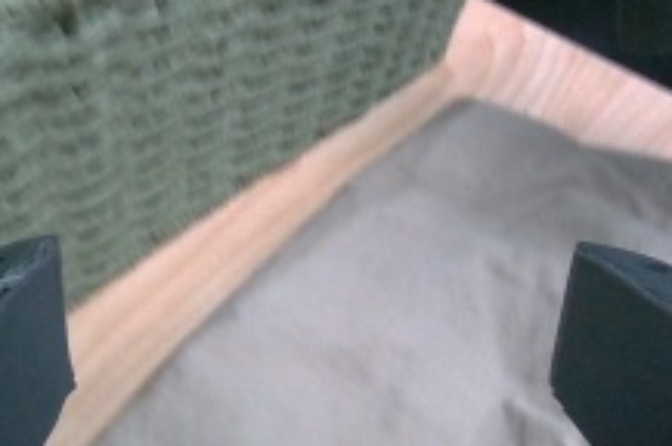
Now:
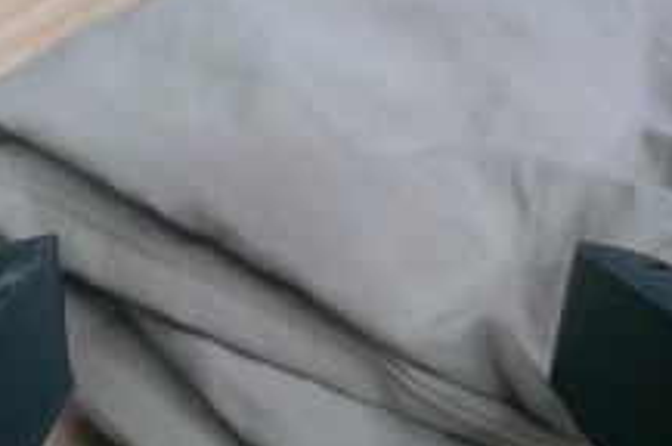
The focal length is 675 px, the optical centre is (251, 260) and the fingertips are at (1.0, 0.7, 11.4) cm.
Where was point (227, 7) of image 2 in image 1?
[209, 398]
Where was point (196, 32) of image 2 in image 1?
[193, 426]
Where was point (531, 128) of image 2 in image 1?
[423, 424]
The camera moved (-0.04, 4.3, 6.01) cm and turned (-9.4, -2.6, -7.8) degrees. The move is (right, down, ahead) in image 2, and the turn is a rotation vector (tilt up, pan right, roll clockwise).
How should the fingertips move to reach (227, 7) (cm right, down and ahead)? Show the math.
Same point in image 1: (209, 398)
Lens distortion: small
With the camera's turn undone = (209, 398) rotated by (9.4, 2.6, 7.8) degrees = (230, 281)
Disparity in y = 281 − 7 = 274 px
Pixels from centre = 281 − 260 = 21 px
Depth = (focal length × move down − pixels from centre × move ahead) / disparity = (675 × 4.3 − 21 × 6.01) / 274 = (2902.5 − 126.21) / 274 = 2776.29 / 274 = 10.1 cm
Right of the camera = (x − centre x) × depth / focal length = (227 − 251) × 10.1 / 675 = -0.4 cm
Down from the camera = (y − centre y) × depth / focal length = (7 − 260) × 10.1 / 675 = -3.8 cm
Offset = (right, down, depth) − fingertips = (-0.4, -3.8, 10.1) − (1.0, 0.7, 11.4) = (-1.4, -4.5, -1.3) cm
Between the fingers? no
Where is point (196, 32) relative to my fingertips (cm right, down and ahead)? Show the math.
Same point in image 1: (193, 426)
Lens distortion: small
With the camera's turn undone = (193, 426) rotated by (9.4, 2.6, 7.8) degrees = (211, 305)
Disparity in y = 305 − 32 = 273 px
Pixels from centre = 305 − 260 = 45 px
Depth = (focal length × move down − pixels from centre × move ahead) / disparity = (675 × 4.3 − 45 × 6.01) / 273 = (2902.5 − 270.45) / 273 = 2632.05 / 273 = 9.6 cm
Right of the camera = (x − centre x) × depth / focal length = (196 − 251) × 9.6 / 675 = -0.8 cm
Down from the camera = (y − centre y) × depth / focal length = (32 − 260) × 9.6 / 675 = -3.2 cm
Offset = (right, down, depth) − fingertips = (-0.8, -3.2, 9.6) − (1.0, 0.7, 11.4) = (-1.8, -3.9, -1.8) cm
Between the fingers? no
